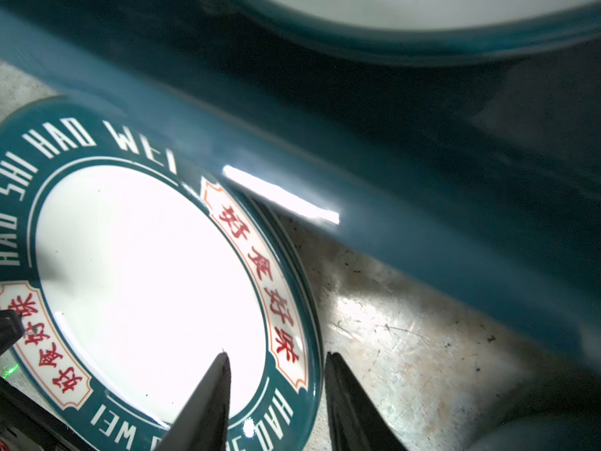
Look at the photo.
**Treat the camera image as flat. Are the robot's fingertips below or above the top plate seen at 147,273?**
In the camera image, the robot's fingertips are below the top plate seen at 147,273.

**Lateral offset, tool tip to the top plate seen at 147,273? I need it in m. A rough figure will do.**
0.07 m left or so.

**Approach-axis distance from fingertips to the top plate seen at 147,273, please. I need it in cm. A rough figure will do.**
Around 5 cm forward.

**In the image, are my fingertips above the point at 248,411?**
Yes.

